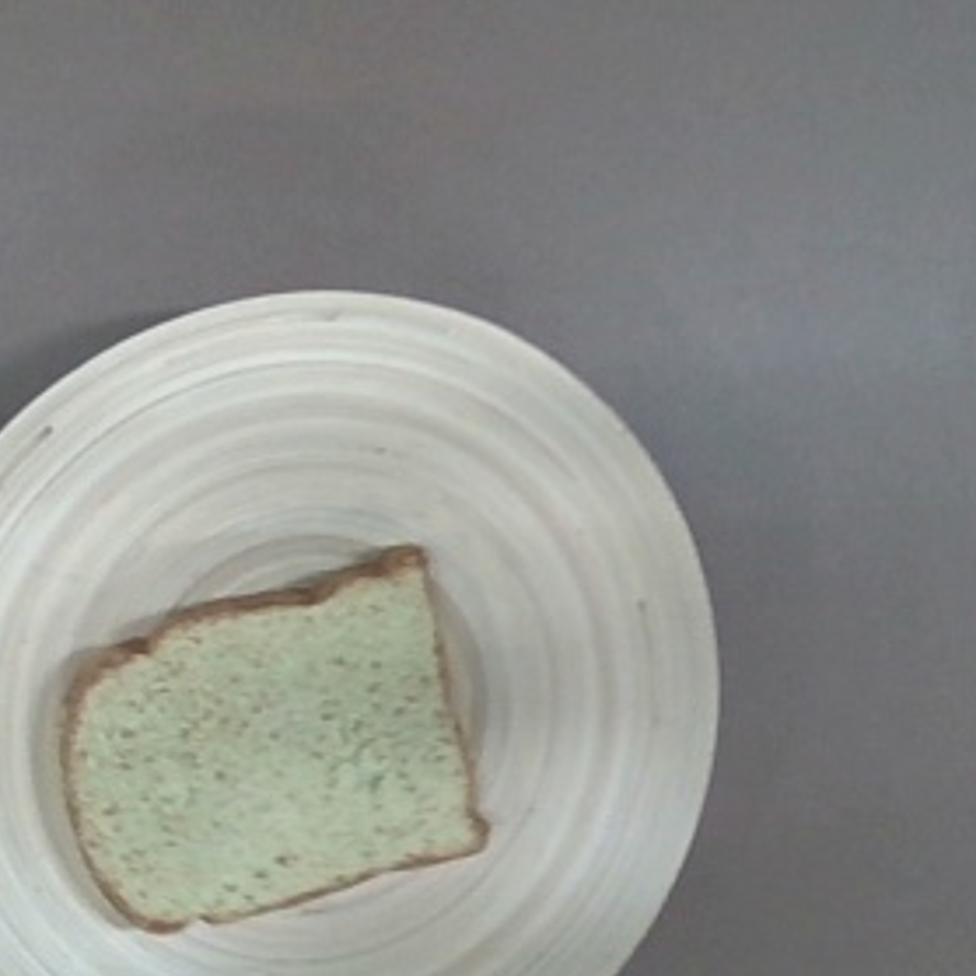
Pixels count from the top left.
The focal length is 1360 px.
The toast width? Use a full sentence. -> The width of the toast is 5.6 inches.
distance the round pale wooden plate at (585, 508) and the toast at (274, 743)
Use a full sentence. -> The Euclidean distance from the round pale wooden plate to the toast measures 5.7 inches.
